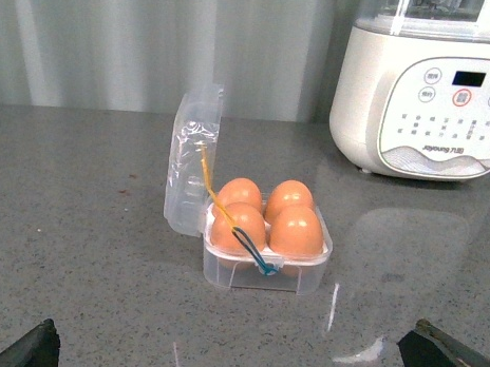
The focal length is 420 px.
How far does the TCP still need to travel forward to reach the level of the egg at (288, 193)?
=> About 24.3 cm
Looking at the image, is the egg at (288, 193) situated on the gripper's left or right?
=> Right
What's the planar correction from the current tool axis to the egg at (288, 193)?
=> Right 7.0 cm; down 6.5 cm
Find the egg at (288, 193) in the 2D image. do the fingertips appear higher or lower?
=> Lower
